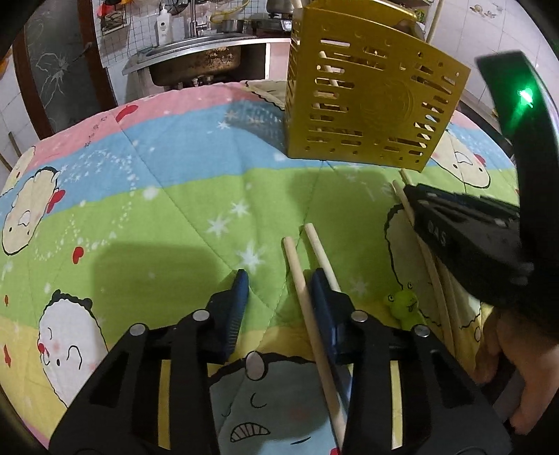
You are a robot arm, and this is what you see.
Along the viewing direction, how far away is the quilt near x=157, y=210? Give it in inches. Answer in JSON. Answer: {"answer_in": 5.5}
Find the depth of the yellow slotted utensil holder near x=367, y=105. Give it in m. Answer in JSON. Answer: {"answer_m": 0.140}
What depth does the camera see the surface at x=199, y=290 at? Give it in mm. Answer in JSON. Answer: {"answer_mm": 113}
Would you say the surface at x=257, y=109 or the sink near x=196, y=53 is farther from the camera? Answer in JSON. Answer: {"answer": "sink near x=196, y=53"}
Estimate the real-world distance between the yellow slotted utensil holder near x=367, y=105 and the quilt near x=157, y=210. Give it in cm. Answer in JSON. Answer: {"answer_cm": 17.7}
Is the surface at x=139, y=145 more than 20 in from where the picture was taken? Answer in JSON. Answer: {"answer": false}
